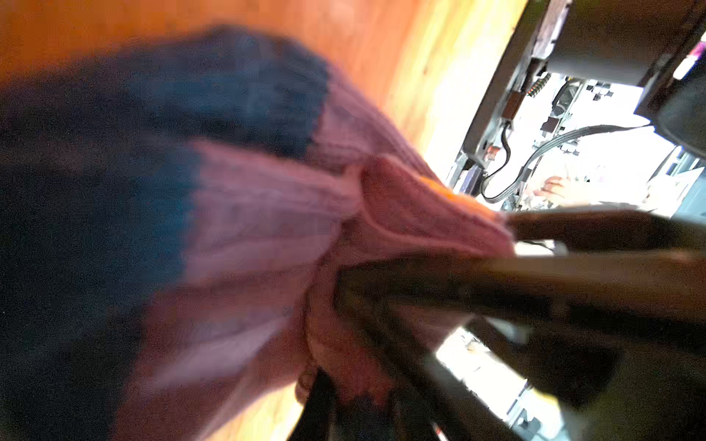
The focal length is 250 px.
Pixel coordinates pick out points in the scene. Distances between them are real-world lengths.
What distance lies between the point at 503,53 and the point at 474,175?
8.6 cm

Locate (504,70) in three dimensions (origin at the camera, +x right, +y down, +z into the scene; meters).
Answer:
(0.084, -0.076, 0.142)

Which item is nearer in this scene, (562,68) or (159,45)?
(159,45)

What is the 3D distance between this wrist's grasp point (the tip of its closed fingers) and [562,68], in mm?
212

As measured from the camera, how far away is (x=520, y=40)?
137mm

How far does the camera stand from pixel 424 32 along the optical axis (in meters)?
0.072

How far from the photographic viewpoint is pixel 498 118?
0.166 meters

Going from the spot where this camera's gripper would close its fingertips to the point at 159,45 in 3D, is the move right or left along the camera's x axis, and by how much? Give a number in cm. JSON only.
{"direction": "left", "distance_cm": 2.5}

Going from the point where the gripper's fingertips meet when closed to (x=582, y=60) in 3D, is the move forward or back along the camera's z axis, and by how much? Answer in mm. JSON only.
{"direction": "forward", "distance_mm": 61}

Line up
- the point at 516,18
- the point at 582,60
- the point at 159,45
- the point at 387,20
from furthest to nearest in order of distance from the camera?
1. the point at 582,60
2. the point at 516,18
3. the point at 387,20
4. the point at 159,45

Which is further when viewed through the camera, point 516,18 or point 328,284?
point 516,18

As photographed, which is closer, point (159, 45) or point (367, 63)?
point (159, 45)

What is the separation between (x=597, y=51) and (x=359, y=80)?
17.5 centimetres

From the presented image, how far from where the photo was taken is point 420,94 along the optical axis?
0.278ft

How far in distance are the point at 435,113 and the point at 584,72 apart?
138 millimetres

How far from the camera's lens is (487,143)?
0.560 ft

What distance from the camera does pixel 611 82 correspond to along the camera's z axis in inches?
6.13

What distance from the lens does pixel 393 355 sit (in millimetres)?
65

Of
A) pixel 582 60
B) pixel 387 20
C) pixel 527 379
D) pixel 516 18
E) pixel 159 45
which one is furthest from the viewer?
pixel 582 60

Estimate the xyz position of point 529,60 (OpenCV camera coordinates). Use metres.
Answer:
(0.111, -0.092, 0.160)

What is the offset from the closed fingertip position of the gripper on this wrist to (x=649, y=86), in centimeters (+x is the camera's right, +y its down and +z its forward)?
(17.0, -11.9, 4.9)

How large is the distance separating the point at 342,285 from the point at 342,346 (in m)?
0.016

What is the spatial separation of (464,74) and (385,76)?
0.058 meters

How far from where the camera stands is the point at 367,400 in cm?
6.6

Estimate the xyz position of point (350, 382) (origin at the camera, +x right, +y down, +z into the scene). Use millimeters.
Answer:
(-2, 44, 69)

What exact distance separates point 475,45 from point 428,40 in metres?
0.042

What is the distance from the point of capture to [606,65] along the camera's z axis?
0.487 feet
